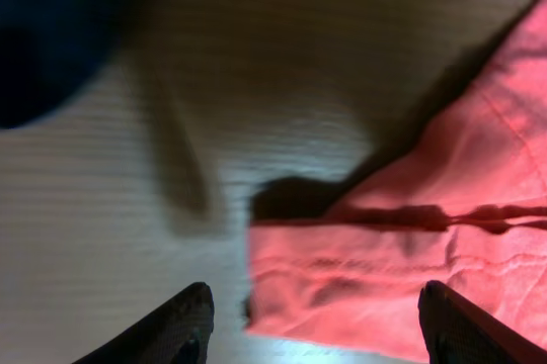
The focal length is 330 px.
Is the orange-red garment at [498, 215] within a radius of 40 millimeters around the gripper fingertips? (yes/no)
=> No
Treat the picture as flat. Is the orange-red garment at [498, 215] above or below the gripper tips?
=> Above
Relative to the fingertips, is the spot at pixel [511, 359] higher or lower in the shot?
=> Lower
